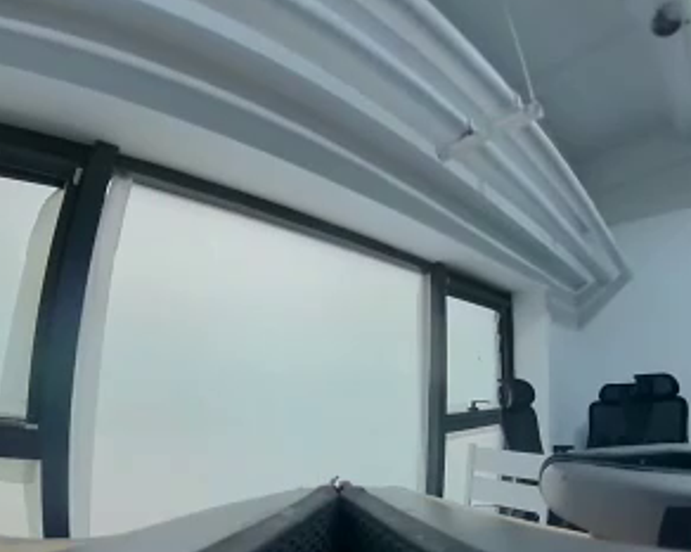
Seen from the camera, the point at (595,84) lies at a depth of 230 cm.
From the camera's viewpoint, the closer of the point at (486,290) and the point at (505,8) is the point at (505,8).
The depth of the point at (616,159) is 301 cm.
